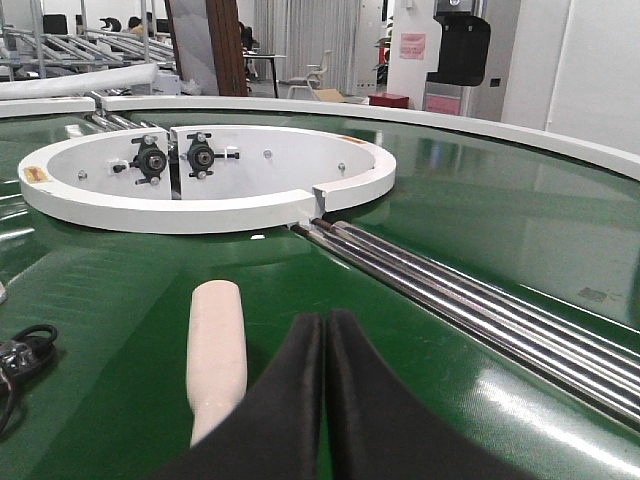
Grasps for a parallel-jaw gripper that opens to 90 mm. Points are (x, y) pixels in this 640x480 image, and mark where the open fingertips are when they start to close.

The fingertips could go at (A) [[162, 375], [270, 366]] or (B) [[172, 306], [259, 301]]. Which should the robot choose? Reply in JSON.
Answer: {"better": "A", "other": "slips"}

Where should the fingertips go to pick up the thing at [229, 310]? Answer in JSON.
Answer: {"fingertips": [[171, 378], [261, 370]]}

